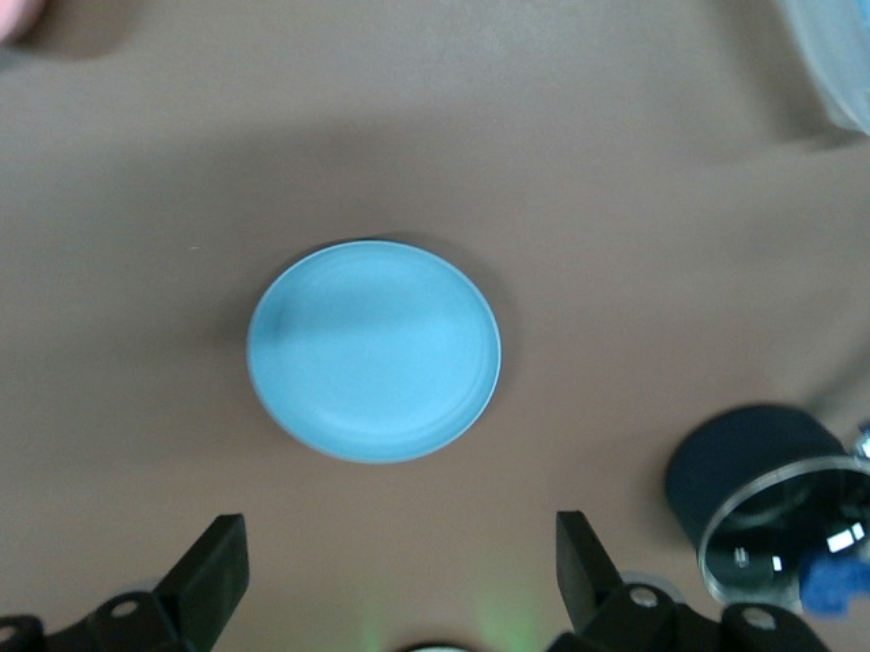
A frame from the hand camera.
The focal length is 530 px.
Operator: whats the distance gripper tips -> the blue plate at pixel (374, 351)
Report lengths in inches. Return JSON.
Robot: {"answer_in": 10.9}
